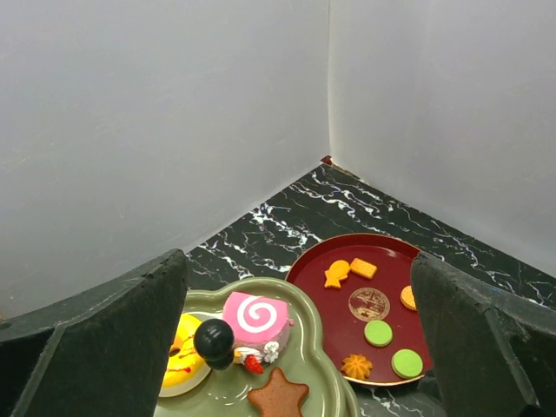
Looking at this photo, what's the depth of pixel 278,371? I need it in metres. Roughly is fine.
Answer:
approximately 0.31m
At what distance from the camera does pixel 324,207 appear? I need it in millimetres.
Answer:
approximately 845mm
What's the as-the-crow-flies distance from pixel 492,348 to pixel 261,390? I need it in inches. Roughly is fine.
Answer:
approximately 10in
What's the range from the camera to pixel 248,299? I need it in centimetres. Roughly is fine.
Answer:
approximately 34cm
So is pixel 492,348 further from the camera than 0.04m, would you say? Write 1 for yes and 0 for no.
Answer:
1
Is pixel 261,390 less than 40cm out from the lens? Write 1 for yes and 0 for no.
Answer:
1
